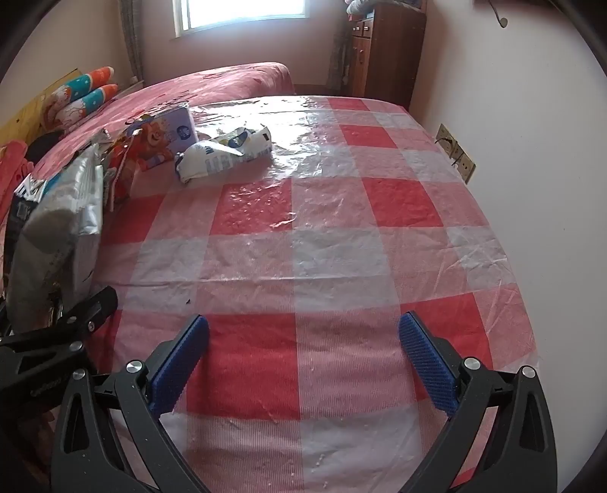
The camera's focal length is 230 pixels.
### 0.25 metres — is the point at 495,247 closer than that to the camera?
yes

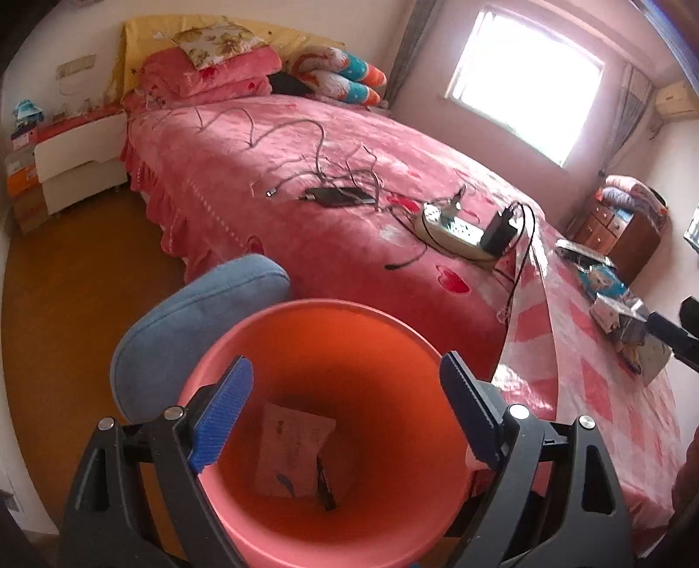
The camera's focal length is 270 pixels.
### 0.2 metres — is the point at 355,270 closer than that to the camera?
no

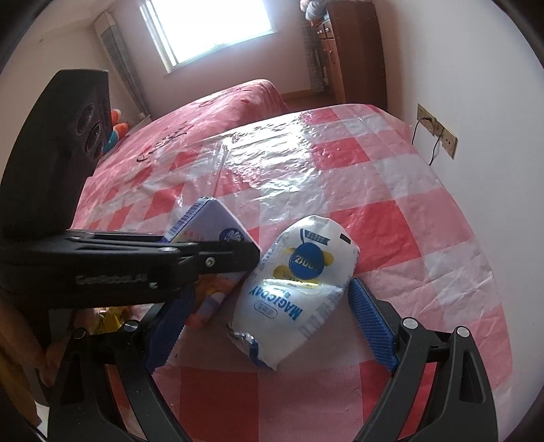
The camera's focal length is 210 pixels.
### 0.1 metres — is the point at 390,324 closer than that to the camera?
yes

